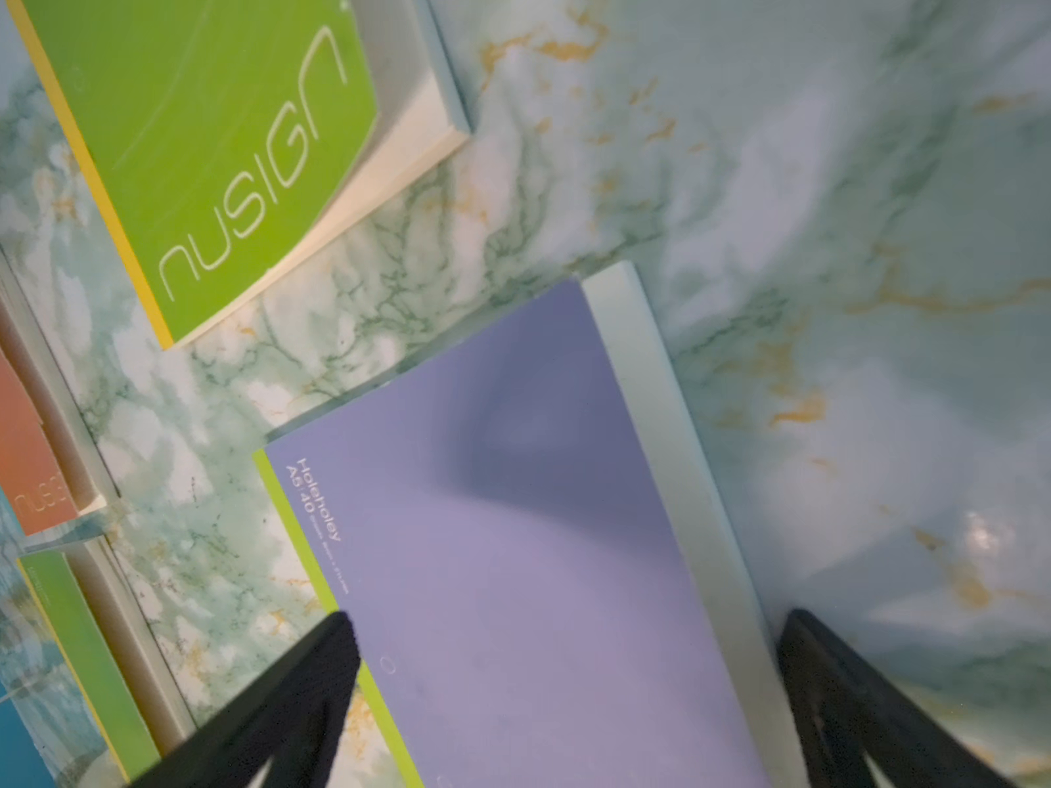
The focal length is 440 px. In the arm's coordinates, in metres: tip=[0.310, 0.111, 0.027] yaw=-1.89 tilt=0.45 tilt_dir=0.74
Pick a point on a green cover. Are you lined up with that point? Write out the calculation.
Green cover: at (48, 576)
Going straight down, the gripper lands at: (580, 581)
Error right in the image ≈ -0.333 m
Error up in the image ≈ -0.095 m
Image right, in the arm's axes = (cos(yaw), sin(yaw)) = (cos(-1.89), sin(-1.89)) = (-0.314, -0.949)
Image up, in the arm's axes = (-sin(yaw), cos(yaw)) = (0.949, -0.314)
Move = error right × image right + error up × image up = -0.333 × (-0.314, -0.949) + (-0.095) × (0.949, -0.314) = (0.014, 0.346) m
Goal = tip + move = (0.310, 0.111) + (0.014, 0.346) = (0.324, 0.457) m
Distance to move = √(0.014² + 0.346²) = 0.346 m
Lined up (within 0.02 m)? 0.346 ≥ 0.02, so no
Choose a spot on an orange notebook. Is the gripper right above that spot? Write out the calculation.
Orange notebook: at (43, 496)
Going straight down, the gripper lands at: (580, 581)
Error right in the image ≈ -0.293 m
Error up in the image ≈ -0.037 m, ignoring height (the point only appears above the landing spot because of the viewpoint)
Image right, in the arm's axes = (cos(yaw), sin(yaw)) = (cos(-1.89), sin(-1.89)) = (-0.314, -0.949)
Image up, in the arm's axes = (-sin(yaw), cos(yaw)) = (0.949, -0.314)
Move = error right × image right + error up × image up = -0.293 × (-0.314, -0.949) + (-0.037) × (0.949, -0.314) = (0.057, 0.290) m
Goal = tip + move = (0.310, 0.111) + (0.057, 0.290) = (0.367, 0.401) m
Distance to move = √(0.057² + 0.290²) = 0.296 m
Lined up (within 0.02 m)? 0.296 ≥ 0.02, so no
